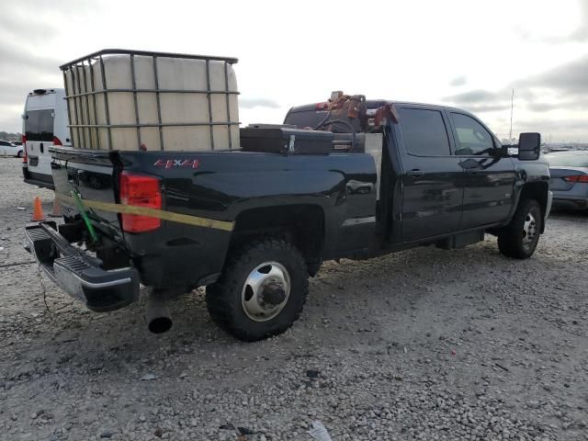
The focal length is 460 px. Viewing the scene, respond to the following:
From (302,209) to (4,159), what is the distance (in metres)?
32.5

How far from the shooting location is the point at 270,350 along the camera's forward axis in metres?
3.40

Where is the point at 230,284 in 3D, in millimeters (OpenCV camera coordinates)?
(-446, 446, 3227)

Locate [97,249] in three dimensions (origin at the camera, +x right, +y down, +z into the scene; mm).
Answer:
(-1392, 205, 3279)

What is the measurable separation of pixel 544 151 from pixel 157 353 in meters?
15.6

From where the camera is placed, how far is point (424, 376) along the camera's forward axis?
312 cm

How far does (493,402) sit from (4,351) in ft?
10.9

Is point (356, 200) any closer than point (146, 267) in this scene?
No

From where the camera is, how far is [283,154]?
131 inches

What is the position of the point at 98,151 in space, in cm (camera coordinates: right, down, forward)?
(-125, -44, 296)

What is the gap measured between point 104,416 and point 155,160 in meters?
1.49

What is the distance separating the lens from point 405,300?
4.55 metres

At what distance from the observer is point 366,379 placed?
305 cm

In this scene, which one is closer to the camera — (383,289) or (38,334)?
(38,334)

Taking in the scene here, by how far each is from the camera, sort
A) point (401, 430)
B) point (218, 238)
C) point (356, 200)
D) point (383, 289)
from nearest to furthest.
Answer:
point (401, 430) → point (218, 238) → point (356, 200) → point (383, 289)

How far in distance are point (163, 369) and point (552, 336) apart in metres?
3.08

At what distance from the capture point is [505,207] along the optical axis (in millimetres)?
5641

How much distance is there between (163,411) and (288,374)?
0.83 meters

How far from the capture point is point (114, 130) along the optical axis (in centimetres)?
302

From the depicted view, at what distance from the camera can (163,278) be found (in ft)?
9.55

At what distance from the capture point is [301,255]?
363cm

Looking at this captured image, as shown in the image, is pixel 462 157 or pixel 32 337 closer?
pixel 32 337

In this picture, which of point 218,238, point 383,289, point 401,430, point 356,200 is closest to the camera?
point 401,430
